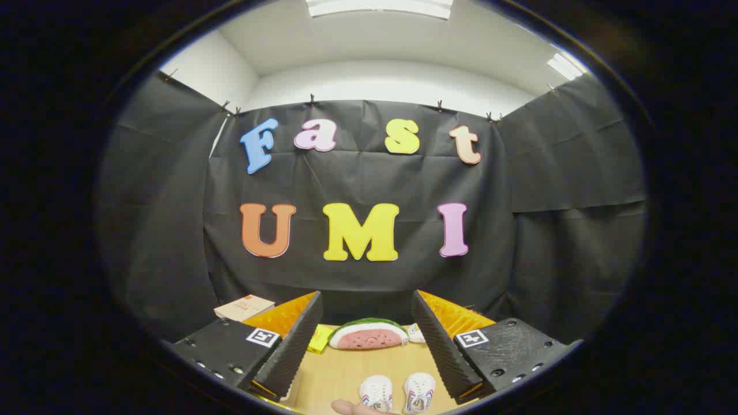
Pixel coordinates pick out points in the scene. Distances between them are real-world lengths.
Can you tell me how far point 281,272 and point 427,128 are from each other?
44.92 inches

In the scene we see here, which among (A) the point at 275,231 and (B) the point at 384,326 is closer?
(B) the point at 384,326

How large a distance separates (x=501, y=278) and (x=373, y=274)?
2.456 feet

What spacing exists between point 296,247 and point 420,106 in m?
1.108

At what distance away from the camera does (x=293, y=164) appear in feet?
2.798

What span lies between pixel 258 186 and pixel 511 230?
1419 mm

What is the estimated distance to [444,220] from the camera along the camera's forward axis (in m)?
0.845

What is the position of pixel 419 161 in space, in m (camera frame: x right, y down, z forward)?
(0.224, -0.287, 0.874)

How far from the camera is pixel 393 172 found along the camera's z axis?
2.822 feet

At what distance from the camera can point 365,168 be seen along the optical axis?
0.861 metres

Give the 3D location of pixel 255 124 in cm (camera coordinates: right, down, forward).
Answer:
(-75.0, -63.4, 86.5)

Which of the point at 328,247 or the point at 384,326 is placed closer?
the point at 384,326

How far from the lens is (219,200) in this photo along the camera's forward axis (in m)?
0.795

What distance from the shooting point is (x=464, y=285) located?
2.664 ft

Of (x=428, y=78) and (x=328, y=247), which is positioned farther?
(x=428, y=78)

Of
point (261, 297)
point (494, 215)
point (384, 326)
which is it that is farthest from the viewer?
point (494, 215)

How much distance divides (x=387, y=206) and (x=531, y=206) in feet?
2.535

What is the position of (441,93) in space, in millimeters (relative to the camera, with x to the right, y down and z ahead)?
(442, -901, 917)

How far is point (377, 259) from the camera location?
80.5cm

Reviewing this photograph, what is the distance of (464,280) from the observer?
0.815m

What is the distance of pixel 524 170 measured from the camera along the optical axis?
737mm

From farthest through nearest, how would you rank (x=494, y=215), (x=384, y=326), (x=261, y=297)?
(x=494, y=215) > (x=261, y=297) > (x=384, y=326)

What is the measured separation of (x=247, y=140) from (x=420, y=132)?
1.020 metres
